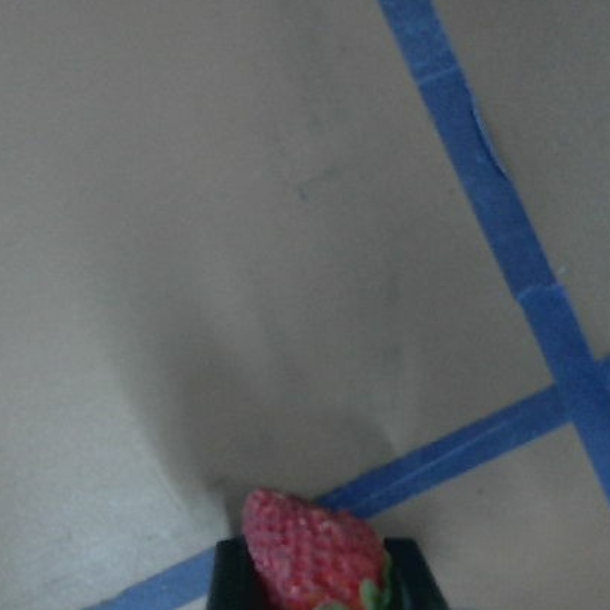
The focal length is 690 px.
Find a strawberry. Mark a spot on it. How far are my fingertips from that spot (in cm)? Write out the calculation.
Where the fingertips would meet: at (316, 582), depth ≈ 16.0 cm
Strawberry: at (319, 558), depth ≈ 13.3 cm
Ahead = object depth − fingertip depth = 13.3 − 16.0 = -2.7 cm
Right of the fingertips ≈ -0.2 cm
Down from the fingertips ≈ -1.4 cm
Distance = √(ahead² + right² + down²) = √((-2.7)² + (-0.2)² + (-1.4)²) = 3.0 cm
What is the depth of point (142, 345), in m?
0.15
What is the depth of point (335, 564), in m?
0.13
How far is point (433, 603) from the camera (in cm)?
12.7
